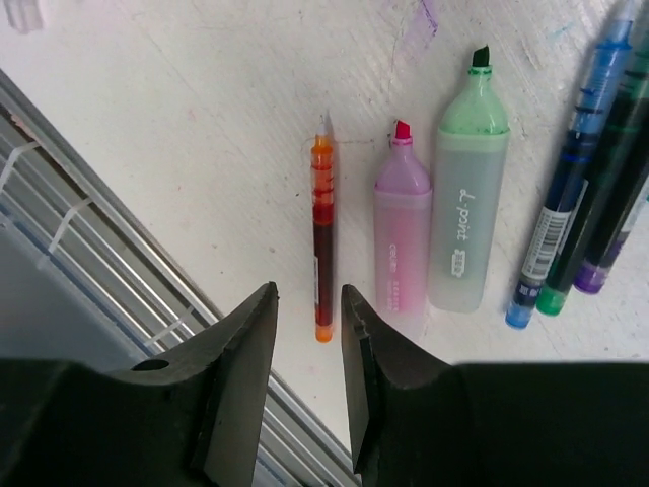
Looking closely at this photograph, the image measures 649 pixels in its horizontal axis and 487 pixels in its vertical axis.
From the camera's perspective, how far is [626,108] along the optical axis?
0.117m

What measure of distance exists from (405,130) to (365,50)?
32 mm

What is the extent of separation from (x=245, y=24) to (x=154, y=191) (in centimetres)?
10.7

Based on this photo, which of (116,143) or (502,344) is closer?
(502,344)

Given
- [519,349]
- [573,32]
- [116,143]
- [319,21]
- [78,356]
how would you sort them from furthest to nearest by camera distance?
1. [78,356]
2. [116,143]
3. [519,349]
4. [319,21]
5. [573,32]

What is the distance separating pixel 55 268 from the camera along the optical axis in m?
0.304

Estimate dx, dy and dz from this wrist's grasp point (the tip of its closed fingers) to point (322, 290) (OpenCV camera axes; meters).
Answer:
(0.005, 0.004, 0.051)

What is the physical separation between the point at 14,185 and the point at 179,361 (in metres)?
0.275

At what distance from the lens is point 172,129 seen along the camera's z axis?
0.628 feet

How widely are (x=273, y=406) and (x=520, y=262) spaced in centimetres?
21.6

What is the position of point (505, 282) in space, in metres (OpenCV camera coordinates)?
(0.078, 0.014, 0.170)

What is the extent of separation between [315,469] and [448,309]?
226 millimetres

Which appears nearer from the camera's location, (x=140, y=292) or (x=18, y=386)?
(x=18, y=386)

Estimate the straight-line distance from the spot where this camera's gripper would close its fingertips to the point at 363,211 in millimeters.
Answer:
50

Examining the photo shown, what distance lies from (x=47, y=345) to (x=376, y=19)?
1.392 feet

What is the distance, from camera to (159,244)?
24.3 cm

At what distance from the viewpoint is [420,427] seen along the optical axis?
4.6cm

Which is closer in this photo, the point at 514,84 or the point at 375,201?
the point at 514,84

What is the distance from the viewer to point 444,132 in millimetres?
135

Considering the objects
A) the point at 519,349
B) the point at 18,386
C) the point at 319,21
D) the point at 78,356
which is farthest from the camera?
the point at 78,356

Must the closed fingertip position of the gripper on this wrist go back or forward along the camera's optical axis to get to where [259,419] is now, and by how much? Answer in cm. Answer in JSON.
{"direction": "back", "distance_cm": 3.0}

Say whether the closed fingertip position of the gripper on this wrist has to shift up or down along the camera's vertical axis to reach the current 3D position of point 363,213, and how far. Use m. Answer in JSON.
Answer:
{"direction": "up", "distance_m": 0.033}

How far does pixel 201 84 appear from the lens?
0.173 m

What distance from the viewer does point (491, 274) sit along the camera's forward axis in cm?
17.1

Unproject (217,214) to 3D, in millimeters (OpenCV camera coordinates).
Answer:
(-57, -19, 211)

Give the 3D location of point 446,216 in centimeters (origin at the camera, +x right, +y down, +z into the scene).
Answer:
(4.6, -1.2, 15.0)

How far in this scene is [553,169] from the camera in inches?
5.51
